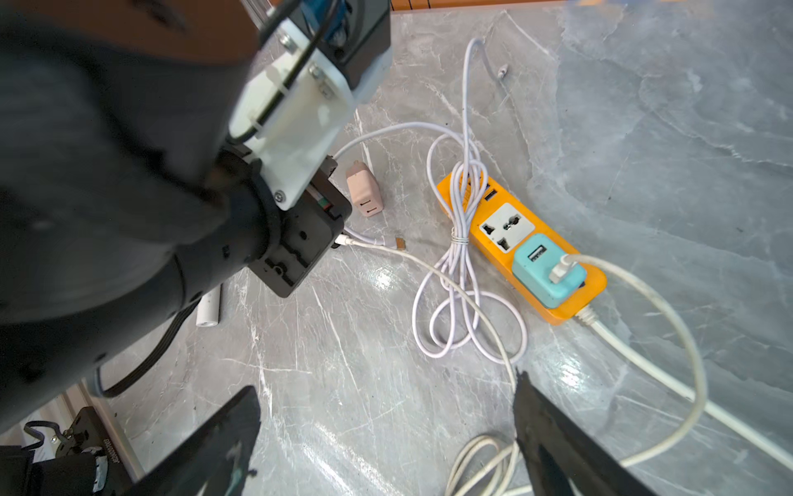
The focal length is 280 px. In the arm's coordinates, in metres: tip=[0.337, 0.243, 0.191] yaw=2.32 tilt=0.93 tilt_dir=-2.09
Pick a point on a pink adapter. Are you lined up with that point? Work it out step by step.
Pink adapter: at (364, 195)
Going straight down, the gripper lands at: (463, 384)
Gap right in the picture: about -0.083 m
Gap up in the picture: about 0.175 m
Picture right, in the arm's axes = (cos(yaw), sin(yaw)) = (cos(2.32), sin(2.32)) = (-0.681, 0.732)
Picture up, in the arm's axes = (-sin(yaw), cos(yaw)) = (-0.732, -0.681)
Move = gap right * picture right + gap up * picture up = -0.083 * (-0.681, 0.732) + 0.175 * (-0.732, -0.681) = (-0.072, -0.180) m
New position = tip + move = (0.337, 0.243) + (-0.072, -0.180) = (0.265, 0.063) m
Distance to move = sqrt((-0.072)^2 + (-0.180)^2) = 0.194 m
Lined up (within 0.02 m)? 0.194 >= 0.02, so no
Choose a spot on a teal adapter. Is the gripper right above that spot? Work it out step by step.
Teal adapter: at (547, 271)
Going straight down, the gripper lands at: (463, 384)
Gap right in the picture: about 0.073 m
Gap up in the picture: about 0.066 m
Picture right, in the arm's axes = (cos(yaw), sin(yaw)) = (cos(2.32), sin(2.32)) = (-0.681, 0.732)
Picture up, in the arm's axes = (-sin(yaw), cos(yaw)) = (-0.732, -0.681)
Move = gap right * picture right + gap up * picture up = 0.073 * (-0.681, 0.732) + 0.066 * (-0.732, -0.681) = (-0.098, 0.008) m
New position = tip + move = (0.337, 0.243) + (-0.098, 0.008) = (0.239, 0.251) m
Distance to move = sqrt((-0.098)^2 + 0.008^2) = 0.098 m
Lined up (within 0.02 m)? 0.098 >= 0.02, so no
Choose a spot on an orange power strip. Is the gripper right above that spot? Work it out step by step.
Orange power strip: at (484, 206)
Going straight down, the gripper lands at: (463, 384)
Gap right in the picture: about 0.039 m
Gap up in the picture: about 0.143 m
Picture right, in the arm's axes = (cos(yaw), sin(yaw)) = (cos(2.32), sin(2.32)) = (-0.681, 0.732)
Picture up, in the arm's axes = (-sin(yaw), cos(yaw)) = (-0.732, -0.681)
Move = gap right * picture right + gap up * picture up = 0.039 * (-0.681, 0.732) + 0.143 * (-0.732, -0.681) = (-0.131, -0.069) m
New position = tip + move = (0.337, 0.243) + (-0.131, -0.069) = (0.206, 0.174) m
Distance to move = sqrt((-0.131)^2 + (-0.069)^2) = 0.148 m
Lined up (within 0.02 m)? 0.148 >= 0.02, so no
